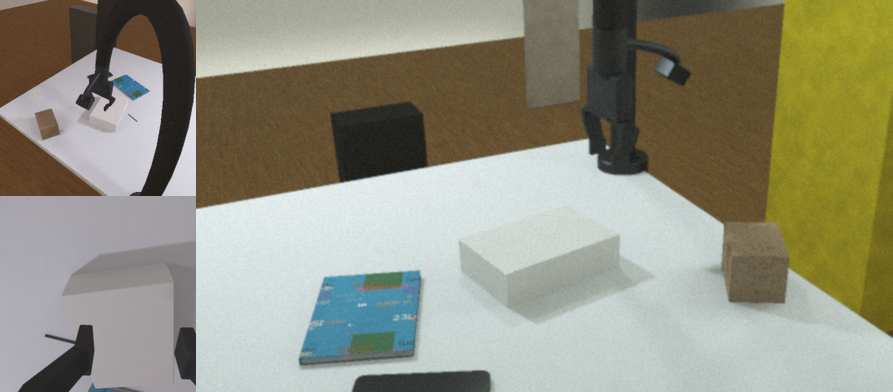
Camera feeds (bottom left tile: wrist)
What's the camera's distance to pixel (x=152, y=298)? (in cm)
~21.4 cm.
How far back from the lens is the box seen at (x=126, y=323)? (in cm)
~23.7 cm.
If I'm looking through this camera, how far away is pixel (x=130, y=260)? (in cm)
~24.4 cm.
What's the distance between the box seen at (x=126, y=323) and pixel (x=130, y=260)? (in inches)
~3.0 in.
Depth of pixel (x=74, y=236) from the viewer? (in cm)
~23.5 cm.
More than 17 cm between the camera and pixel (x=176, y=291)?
Yes.
